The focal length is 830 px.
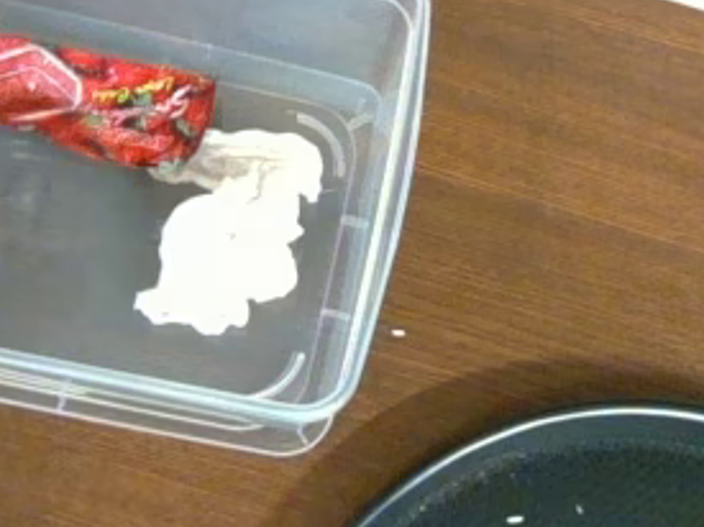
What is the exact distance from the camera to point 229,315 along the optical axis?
0.37 metres

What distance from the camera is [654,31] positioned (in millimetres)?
470

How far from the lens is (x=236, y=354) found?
0.38m

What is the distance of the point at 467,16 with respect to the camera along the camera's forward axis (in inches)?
18.20

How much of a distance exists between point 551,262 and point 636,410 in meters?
0.09

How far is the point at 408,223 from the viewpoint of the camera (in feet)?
1.36

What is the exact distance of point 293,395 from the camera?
0.37m

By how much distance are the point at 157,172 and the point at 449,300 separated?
14.9cm

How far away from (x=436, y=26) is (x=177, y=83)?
147 millimetres

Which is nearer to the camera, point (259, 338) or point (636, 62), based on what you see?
point (259, 338)

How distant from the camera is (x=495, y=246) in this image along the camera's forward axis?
414mm

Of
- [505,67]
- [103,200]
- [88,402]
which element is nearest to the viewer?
[88,402]

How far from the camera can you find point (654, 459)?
0.38m

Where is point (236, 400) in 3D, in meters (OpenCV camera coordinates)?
(-0.049, 0.059, 0.356)

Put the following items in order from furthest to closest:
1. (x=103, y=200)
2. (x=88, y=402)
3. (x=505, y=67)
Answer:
(x=505, y=67), (x=103, y=200), (x=88, y=402)

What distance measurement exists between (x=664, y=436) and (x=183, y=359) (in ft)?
0.73

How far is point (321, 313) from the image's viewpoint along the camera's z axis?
388mm

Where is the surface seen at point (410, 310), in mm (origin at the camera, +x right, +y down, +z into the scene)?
(29, 23, 398)

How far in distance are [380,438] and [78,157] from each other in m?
0.20

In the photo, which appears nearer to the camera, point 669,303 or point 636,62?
point 669,303

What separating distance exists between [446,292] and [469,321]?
0.058 ft

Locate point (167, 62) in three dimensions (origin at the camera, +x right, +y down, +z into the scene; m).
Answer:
(-0.091, -0.099, 0.423)

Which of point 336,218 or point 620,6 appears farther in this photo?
point 620,6
